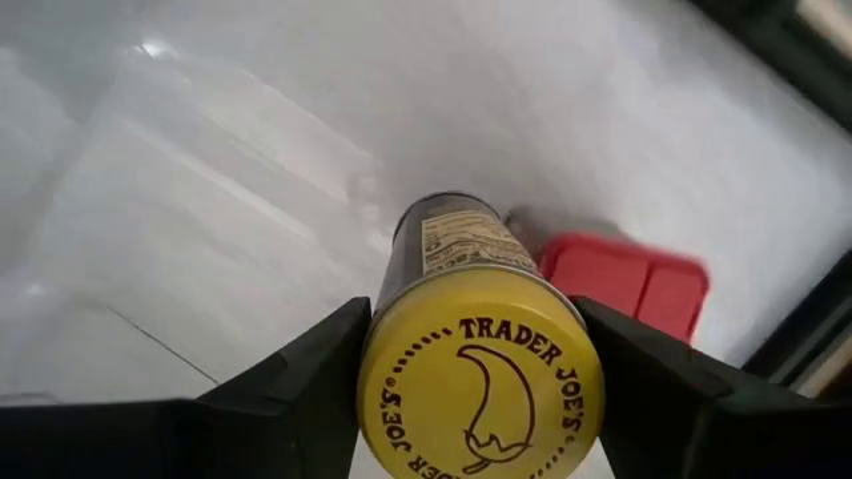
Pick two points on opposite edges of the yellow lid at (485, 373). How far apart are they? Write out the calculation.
Actual span ~ 4.6 cm
Endpoints: (361, 373), (601, 373)
Span in the image = 601 - 361 = 240 px
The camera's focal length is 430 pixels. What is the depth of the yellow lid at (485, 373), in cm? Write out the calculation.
Distance = focal length * actual span / span in the image = 430 * 4.6 / 240 = 8.2 cm
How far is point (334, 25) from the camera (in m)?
0.221
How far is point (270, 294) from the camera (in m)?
0.249
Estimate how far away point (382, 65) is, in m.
0.225
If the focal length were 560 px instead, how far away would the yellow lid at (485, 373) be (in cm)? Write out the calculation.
Distance = focal length * actual span / span in the image = 560 * 4.6 / 240 = 10.7 cm
